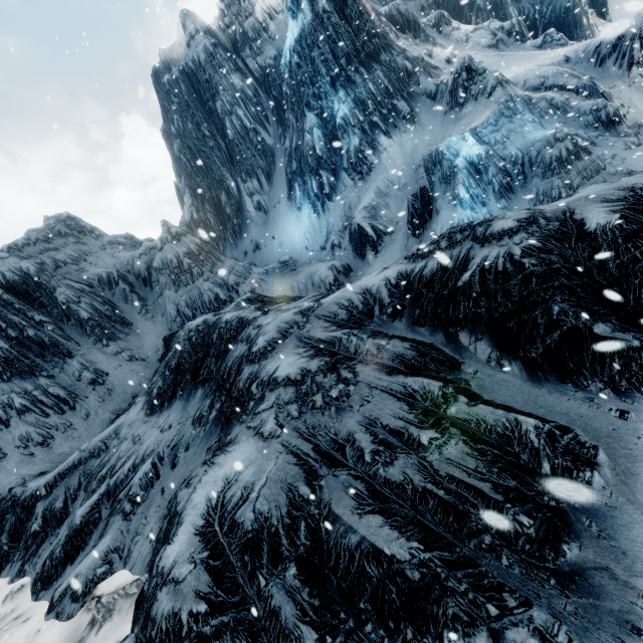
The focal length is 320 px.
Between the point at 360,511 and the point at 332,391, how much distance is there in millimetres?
1816

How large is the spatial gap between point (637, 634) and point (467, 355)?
332 centimetres

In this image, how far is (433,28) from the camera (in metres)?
26.5

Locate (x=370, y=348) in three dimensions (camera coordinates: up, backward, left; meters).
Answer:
(-0.48, -5.86, -0.89)

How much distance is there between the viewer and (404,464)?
3928mm

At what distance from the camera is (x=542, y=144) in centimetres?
1163

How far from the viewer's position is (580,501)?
328 cm

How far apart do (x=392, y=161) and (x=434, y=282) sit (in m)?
15.9

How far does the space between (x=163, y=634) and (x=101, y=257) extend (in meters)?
21.1

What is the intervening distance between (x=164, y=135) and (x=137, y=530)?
146 ft

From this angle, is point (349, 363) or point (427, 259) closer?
point (349, 363)

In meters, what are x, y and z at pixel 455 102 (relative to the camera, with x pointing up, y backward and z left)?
(11.97, -17.61, -7.35)

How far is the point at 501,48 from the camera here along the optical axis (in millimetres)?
23516

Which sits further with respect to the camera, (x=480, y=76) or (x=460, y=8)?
(x=460, y=8)

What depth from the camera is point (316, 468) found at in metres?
4.25

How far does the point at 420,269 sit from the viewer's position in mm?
6883

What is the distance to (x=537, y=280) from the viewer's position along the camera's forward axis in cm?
498

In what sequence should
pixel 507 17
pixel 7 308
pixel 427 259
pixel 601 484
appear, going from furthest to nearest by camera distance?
pixel 507 17 > pixel 7 308 > pixel 427 259 > pixel 601 484

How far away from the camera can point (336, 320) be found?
7.10 metres

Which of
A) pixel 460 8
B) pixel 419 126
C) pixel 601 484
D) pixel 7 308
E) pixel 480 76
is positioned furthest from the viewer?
pixel 460 8

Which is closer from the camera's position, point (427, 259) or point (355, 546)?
point (355, 546)

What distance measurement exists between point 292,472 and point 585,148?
44.7ft

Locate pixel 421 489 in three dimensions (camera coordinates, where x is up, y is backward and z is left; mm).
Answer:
(-1904, -3637, -1131)
